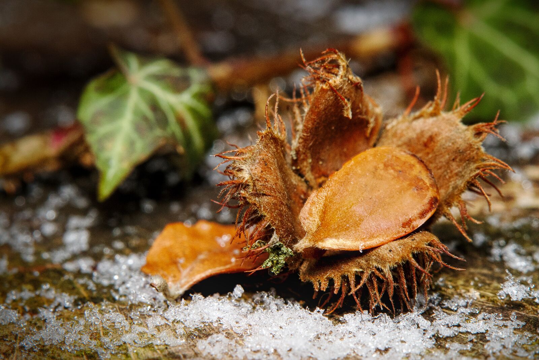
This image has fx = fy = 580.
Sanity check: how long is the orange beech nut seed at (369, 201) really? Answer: 1.9 cm
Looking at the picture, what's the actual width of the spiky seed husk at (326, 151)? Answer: 3.6 cm
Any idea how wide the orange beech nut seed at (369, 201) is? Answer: 1.1 cm
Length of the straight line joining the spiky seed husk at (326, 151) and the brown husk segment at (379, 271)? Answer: 1.9 cm
